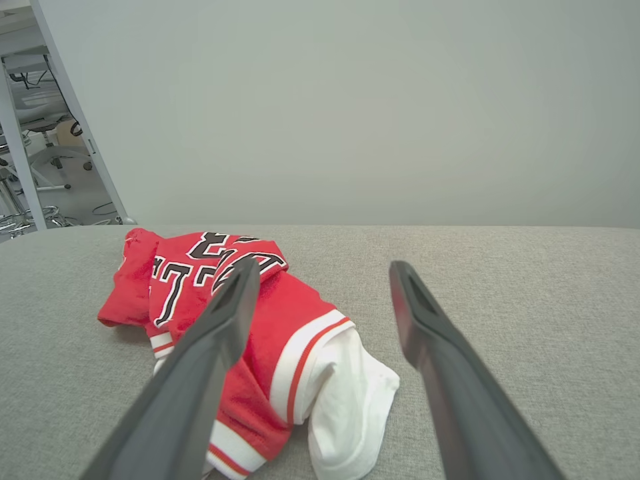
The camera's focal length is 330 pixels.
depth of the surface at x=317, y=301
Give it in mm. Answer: 228 millimeters or so.
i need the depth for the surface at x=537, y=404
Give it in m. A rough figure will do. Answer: Roughly 0.21 meters.
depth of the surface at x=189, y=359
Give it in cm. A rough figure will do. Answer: About 7 centimeters from the camera.
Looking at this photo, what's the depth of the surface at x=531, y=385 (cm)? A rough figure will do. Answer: Close to 22 centimeters.
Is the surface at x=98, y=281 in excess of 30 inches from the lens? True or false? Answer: false
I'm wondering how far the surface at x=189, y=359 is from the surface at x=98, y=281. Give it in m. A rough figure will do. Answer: approx 0.39 meters
